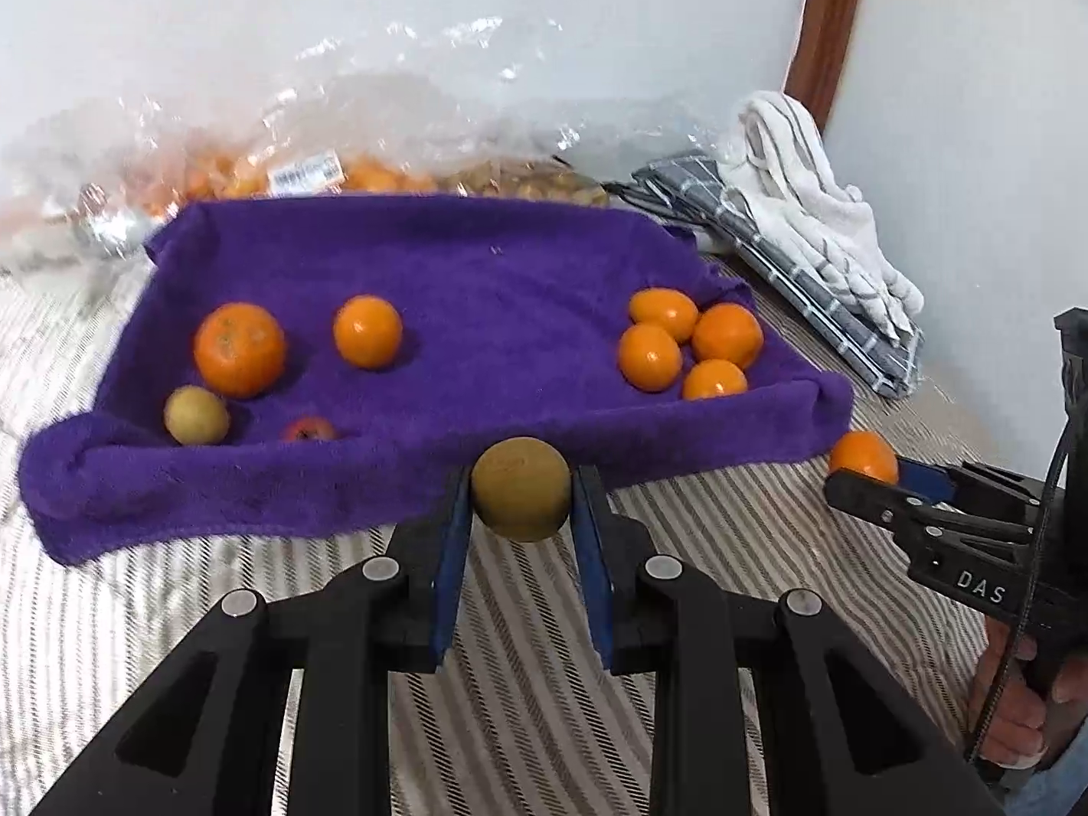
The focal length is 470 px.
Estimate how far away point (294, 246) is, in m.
0.262
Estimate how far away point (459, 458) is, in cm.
14.5
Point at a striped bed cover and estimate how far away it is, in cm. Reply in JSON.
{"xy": [527, 709], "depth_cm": 11.2}
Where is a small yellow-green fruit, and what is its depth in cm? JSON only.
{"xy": [521, 498], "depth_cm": 11.0}
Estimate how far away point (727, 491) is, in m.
0.198
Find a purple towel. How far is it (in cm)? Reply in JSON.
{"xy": [497, 280], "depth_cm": 28.9}
